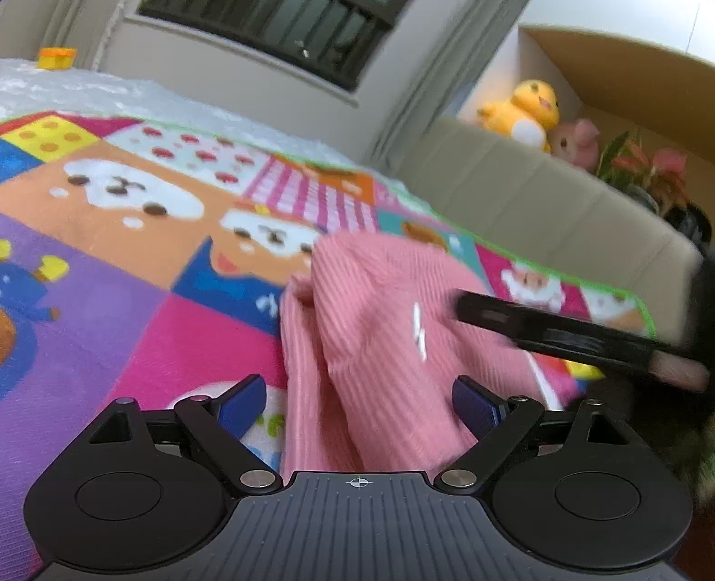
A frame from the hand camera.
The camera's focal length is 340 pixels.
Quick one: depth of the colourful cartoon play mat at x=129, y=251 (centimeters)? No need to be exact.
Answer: 18 cm
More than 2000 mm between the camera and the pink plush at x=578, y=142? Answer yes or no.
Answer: no
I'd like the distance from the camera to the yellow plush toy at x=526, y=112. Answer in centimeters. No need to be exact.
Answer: 98 cm
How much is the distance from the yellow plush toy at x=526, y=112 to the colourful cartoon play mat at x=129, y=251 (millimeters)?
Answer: 1250 mm
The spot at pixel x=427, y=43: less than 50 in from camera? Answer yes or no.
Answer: no
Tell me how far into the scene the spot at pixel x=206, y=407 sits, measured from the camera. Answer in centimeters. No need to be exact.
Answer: 9 cm
